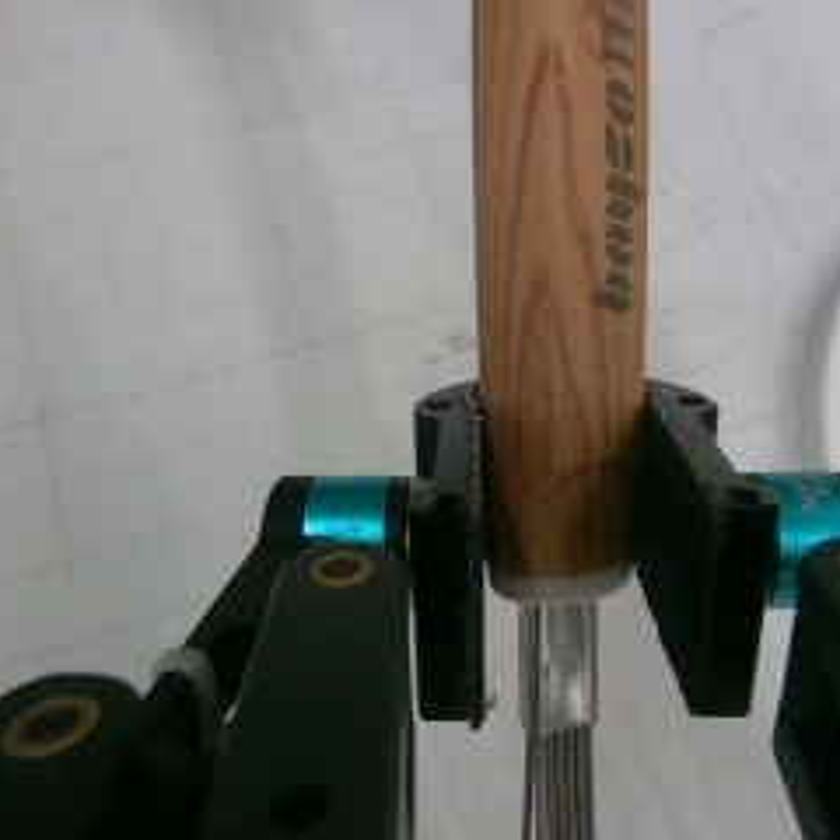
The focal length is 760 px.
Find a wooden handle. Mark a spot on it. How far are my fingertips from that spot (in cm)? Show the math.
Where the fingertips would meet: at (538, 463), depth ≈ 11.2 cm
Wooden handle: at (558, 47), depth ≈ 8.6 cm
Forward = object depth - fingertip depth = 8.6 - 11.2 = -2.6 cm
Right of the fingertips ≈ 0.0 cm
Down from the fingertips ≈ -4.9 cm
Total distance = sqrt(forward^2 + right^2 + down^2) = sqrt((-2.6)^2 + 0.0^2 + (-4.9)^2) = 5.5 cm
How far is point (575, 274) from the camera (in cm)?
9.1
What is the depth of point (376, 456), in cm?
20.2
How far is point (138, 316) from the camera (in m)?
0.210
